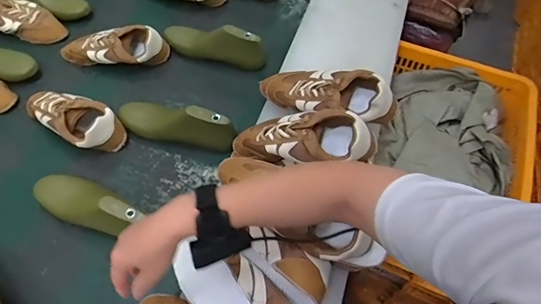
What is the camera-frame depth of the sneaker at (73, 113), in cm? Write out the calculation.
Edges: (26, 104), (127, 136)
Physical size across the line of sight ≈ 21.8 cm
Size in pixels = √((127 − 26)² + (136 − 104)²) = 106 px
Focal length ≈ 390 px
Depth = focal length × physical size / size in pixels = 390 × 21.8 / 106 = 80.2 cm
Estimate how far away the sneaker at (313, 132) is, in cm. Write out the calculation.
Edges: (232, 144), (376, 140)
Physical size across the line of sight ≈ 24.7 cm
Size in pixels = √((376 − 232)² + (144 − 140)²) = 144 px
Depth = focal length × physical size / size in pixels = 390 × 24.7 / 144 = 66.9 cm
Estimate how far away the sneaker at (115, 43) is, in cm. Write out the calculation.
Edges: (60, 50), (170, 49)
Physical size across the line of sight ≈ 25.9 cm
Size in pixels = √((170 − 60)² + (50 − 49)²) = 110 px
Depth = focal length × physical size / size in pixels = 390 × 25.9 / 110 = 91.8 cm
